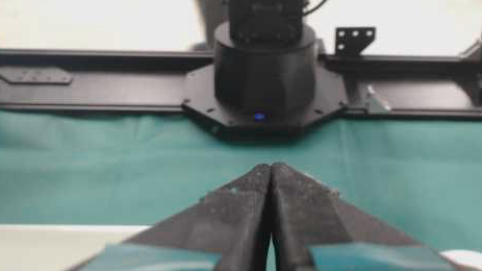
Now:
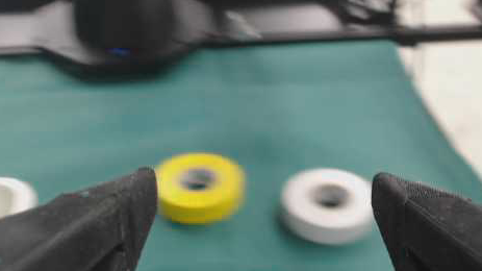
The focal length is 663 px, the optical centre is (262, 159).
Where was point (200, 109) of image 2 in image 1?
[333, 178]
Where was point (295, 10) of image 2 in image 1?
[429, 88]
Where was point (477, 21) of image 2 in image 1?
out of view
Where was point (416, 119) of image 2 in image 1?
out of view
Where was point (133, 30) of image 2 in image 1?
[274, 97]
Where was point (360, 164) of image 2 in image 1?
out of view
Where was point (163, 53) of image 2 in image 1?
[301, 121]
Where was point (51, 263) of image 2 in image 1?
on the gripper
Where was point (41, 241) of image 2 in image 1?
on the gripper
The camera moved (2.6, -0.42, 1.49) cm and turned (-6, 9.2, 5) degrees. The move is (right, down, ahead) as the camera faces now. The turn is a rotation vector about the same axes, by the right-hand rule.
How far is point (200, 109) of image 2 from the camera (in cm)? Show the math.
In image 1: (333, 178)
Lens distortion: small
Without the rotation = (333, 178) rotated by (6, -9.2, -5) degrees = (225, 107)
Disparity in x = 225 − 200 = 25 px
Pixels from centre = 225 − 262 = -37 px
Depth = (focal length × move right − pixels from centre × move ahead) / disparity = (663 × 2.6 − (-37) × 1.49) / 25 = (1723.8 − (-55.13)) / 25 = 1778.93 / 25 = 71.2 cm
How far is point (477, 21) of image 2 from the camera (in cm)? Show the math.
In image 1: out of view, so can't triangulate
Depth ≈ 94.0 cm
